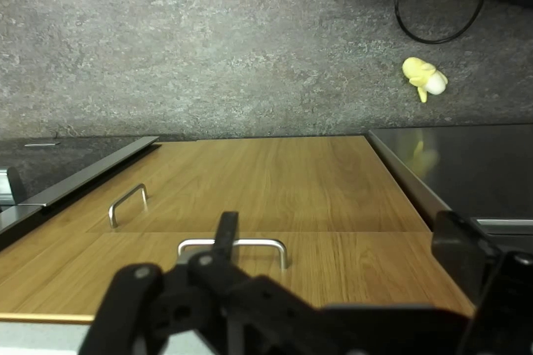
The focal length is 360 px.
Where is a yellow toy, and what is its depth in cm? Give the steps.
Location: (427, 78)
Opposite edges: (413, 57), (437, 94)
Span in the image = √((437 - 413)² + (94 - 57)²) = 44 px
Physical span ≈ 11.3 cm
Distance from the camera = focal length · physical span / span in the image = 360 · 11.3 / 44 = 92.5 cm
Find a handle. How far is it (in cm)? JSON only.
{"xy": [139, 186], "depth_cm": 55.6}
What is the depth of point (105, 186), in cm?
64.7
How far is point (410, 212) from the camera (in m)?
0.48
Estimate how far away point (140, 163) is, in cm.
78.0
